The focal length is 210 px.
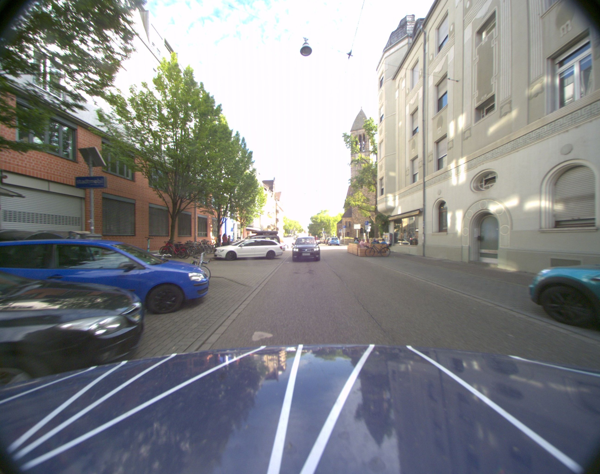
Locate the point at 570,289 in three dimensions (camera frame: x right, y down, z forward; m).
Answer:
(4.14, 0.76, 3.24)

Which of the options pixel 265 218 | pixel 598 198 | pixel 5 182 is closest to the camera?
pixel 598 198

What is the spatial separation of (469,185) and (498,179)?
4.43 ft

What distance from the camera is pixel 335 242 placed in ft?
121

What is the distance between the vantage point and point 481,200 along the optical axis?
32.1 ft

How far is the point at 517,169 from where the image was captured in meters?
8.08

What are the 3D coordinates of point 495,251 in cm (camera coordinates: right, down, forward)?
(870, 55, 942)

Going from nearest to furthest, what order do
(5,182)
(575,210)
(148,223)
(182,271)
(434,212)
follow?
(182,271) < (575,210) < (5,182) < (434,212) < (148,223)

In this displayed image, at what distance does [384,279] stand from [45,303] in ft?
27.3

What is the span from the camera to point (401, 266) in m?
10.9

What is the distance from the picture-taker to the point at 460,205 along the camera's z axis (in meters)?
11.1

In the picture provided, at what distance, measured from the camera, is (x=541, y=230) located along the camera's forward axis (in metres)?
7.31

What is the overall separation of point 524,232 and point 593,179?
228 centimetres

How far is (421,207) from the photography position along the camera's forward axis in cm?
1491

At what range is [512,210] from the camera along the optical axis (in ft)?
27.2

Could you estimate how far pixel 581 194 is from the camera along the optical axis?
6.46 m

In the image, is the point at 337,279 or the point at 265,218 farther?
the point at 265,218

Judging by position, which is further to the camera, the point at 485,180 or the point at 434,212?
the point at 434,212

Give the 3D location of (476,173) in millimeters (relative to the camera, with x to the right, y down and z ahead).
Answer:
(8379, -3149, 10091)

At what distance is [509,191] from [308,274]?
8.80 metres

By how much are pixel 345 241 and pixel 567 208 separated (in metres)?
36.9

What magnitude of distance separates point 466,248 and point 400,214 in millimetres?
7930

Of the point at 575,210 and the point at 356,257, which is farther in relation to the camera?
the point at 356,257
